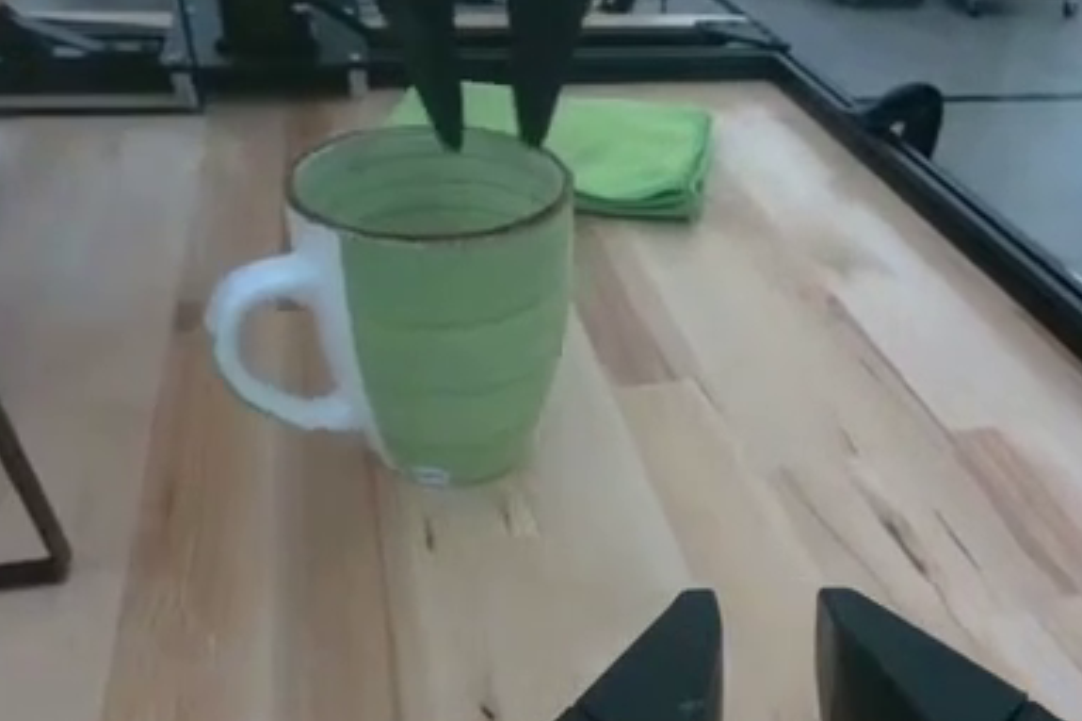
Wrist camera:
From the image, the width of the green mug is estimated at 8.9 centimeters.
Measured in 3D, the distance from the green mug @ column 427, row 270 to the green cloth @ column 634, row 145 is 32.3 centimeters.
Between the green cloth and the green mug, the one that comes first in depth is the green mug.
